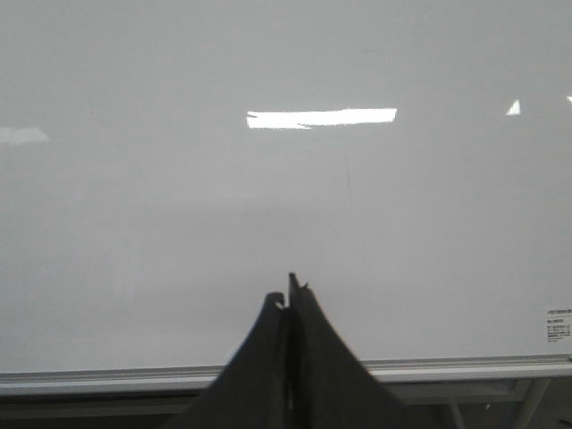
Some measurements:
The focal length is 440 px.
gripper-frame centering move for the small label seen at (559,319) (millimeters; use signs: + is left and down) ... [-221, 145]
